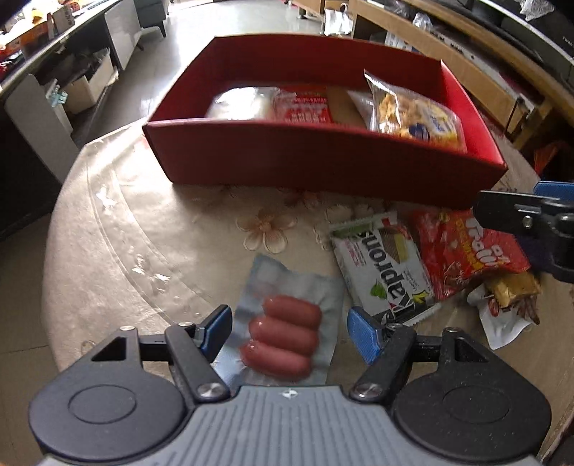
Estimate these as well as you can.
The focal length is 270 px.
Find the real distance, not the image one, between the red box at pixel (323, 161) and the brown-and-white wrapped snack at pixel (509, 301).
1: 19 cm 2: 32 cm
1
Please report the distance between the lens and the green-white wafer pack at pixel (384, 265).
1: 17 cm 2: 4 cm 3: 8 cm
1
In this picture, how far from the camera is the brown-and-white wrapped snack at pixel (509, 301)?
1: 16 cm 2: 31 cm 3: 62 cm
1
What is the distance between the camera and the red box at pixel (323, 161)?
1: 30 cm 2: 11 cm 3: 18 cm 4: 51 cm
3
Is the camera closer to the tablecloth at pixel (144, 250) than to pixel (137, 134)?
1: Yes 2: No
1
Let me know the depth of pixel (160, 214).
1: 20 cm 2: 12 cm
1
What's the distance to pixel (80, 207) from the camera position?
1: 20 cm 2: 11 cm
1
